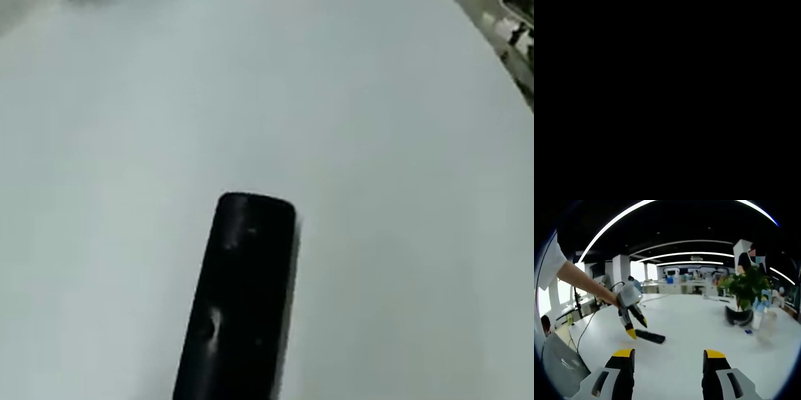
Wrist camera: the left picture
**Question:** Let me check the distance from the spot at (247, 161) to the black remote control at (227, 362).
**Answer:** approx 10.9 cm

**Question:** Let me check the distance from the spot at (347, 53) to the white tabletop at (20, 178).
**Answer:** approx 25.5 cm

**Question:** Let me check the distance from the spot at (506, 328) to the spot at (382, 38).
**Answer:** approx 25.7 cm

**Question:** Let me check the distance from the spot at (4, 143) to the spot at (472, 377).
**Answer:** approx 31.9 cm

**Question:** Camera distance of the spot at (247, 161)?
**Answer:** Approximately 19.5 cm.

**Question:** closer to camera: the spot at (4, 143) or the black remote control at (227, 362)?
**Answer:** The black remote control at (227, 362) is closer to the camera.

